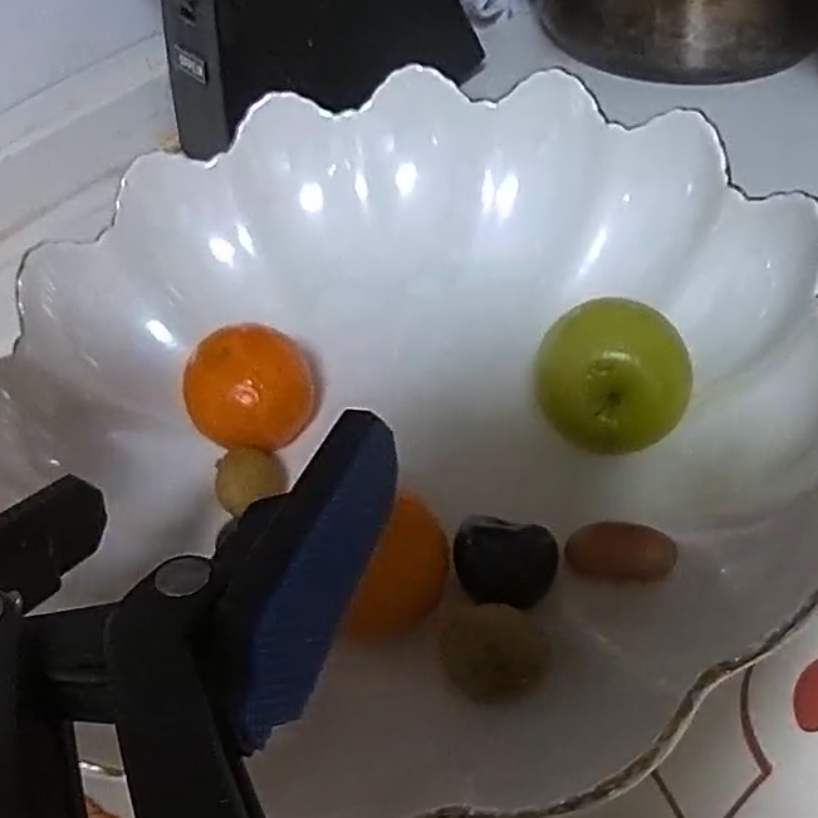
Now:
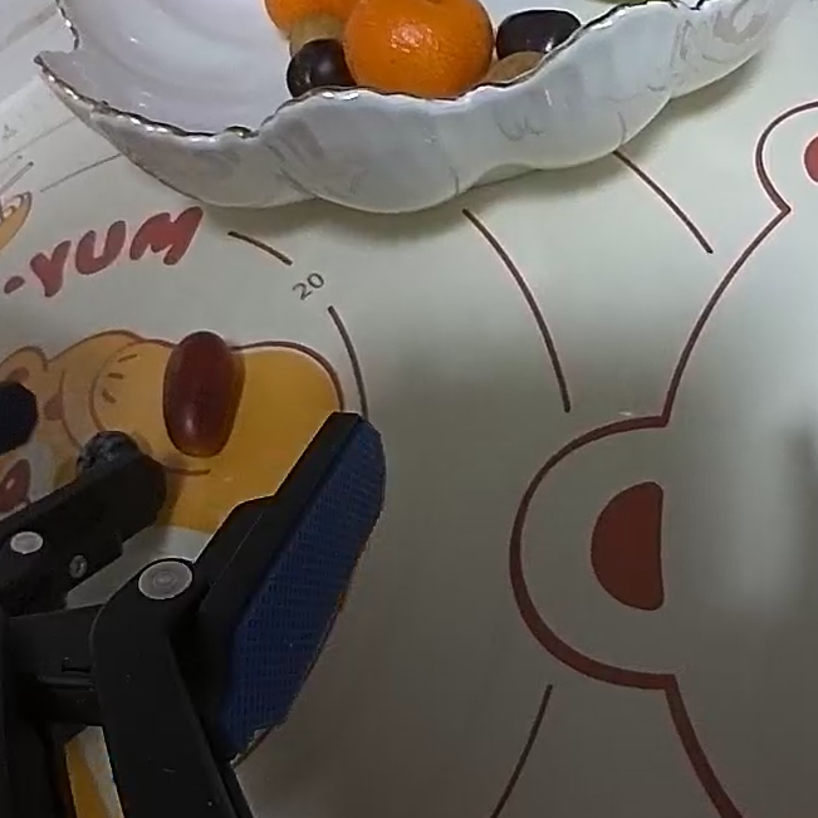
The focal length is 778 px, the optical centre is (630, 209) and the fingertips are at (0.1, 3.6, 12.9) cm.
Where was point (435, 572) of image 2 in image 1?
out of view
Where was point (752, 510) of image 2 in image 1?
out of view
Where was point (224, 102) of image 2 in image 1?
[142, 501]
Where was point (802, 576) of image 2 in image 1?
out of view
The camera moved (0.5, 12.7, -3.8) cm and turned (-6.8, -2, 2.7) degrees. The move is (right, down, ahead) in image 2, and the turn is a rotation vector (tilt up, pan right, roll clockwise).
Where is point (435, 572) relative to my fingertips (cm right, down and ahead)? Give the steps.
Match in image 1: out of view, so can't triangulate
Depth by eye ≈ 14.9 cm
Right of the camera ≈ -4.2 cm
Down from the camera ≈ 7.7 cm
From the fingertips = (right, down, depth) − fingertips = (-4.2, 7.7, 14.9) − (0.1, 3.6, 12.9) = (-4.3, 4.1, 2.0) cm
Between the fingers? no
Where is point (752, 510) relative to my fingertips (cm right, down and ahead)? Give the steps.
Match in image 1: out of view, so can't triangulate
Depth by eye ≈ 15.5 cm
Right of the camera ≈ 2.6 cm
Down from the camera ≈ 6.4 cm
From the fingertips = (right, down, depth) − fingertips = (2.6, 6.4, 15.5) − (0.1, 3.6, 12.9) = (2.5, 2.8, 2.6) cm
Between the fingers? no
